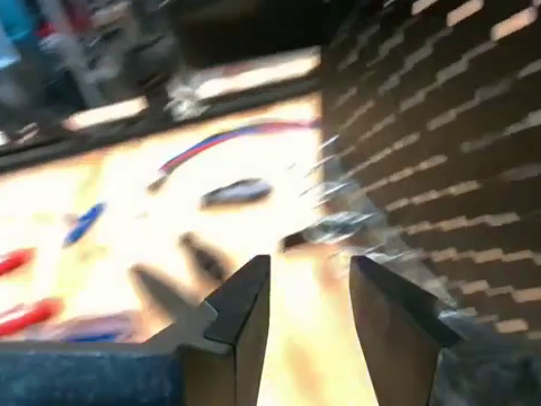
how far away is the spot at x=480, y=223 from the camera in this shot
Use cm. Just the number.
17.5
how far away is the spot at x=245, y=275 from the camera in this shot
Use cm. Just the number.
8.7
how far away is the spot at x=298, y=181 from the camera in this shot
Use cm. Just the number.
50.2
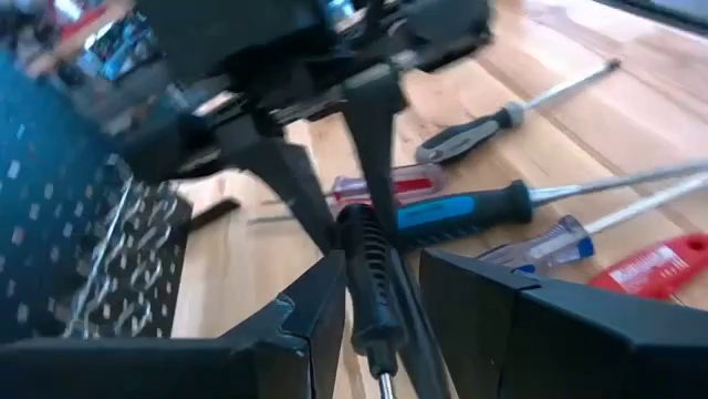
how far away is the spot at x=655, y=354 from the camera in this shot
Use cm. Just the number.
3.6
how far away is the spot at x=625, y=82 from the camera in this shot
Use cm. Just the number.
30.9
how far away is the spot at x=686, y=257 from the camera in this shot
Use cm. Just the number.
19.5
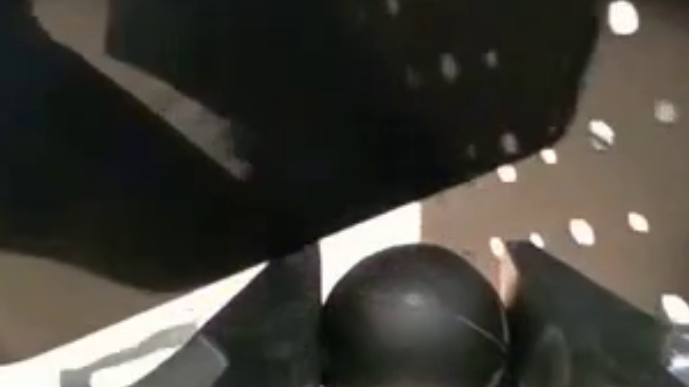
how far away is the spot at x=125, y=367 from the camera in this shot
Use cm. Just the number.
36.9
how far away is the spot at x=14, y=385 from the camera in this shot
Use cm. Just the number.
36.6
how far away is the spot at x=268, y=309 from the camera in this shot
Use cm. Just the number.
8.0
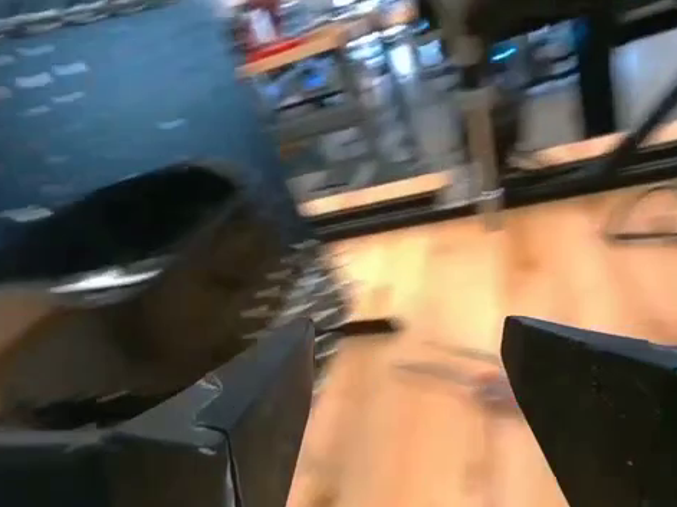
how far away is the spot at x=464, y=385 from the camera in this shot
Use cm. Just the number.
41.5
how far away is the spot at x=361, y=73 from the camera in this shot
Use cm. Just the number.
211.5
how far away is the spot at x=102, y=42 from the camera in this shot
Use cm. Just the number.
29.6
